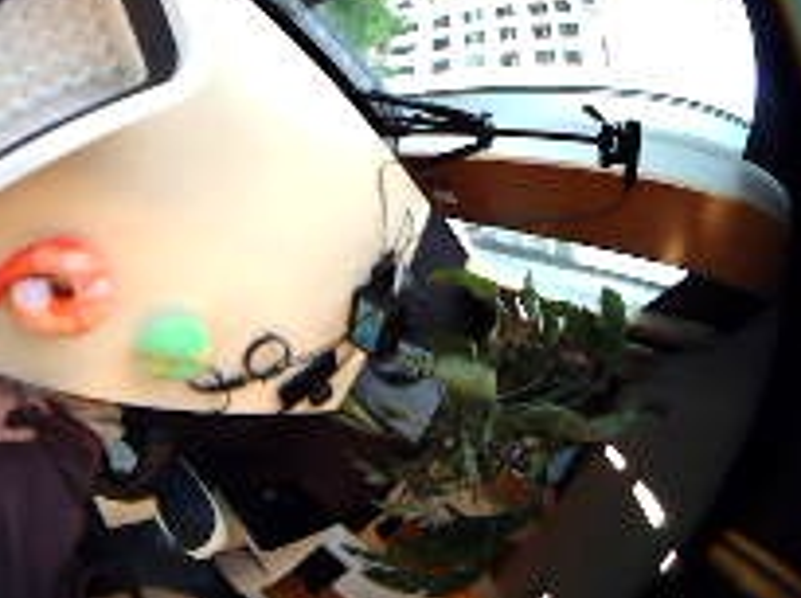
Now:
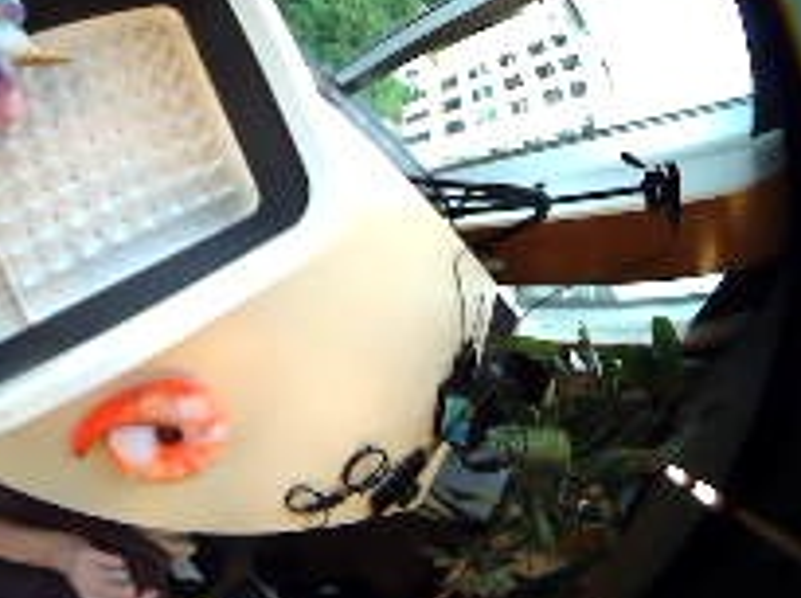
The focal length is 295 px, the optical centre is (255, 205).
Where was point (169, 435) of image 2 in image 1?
[63, 291]
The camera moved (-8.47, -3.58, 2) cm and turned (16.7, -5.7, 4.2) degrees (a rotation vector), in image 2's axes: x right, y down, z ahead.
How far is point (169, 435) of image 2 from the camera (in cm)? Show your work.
Match in image 1: (63, 291)
Lens distortion: too large to triangulate
Depth: about 21.1 cm
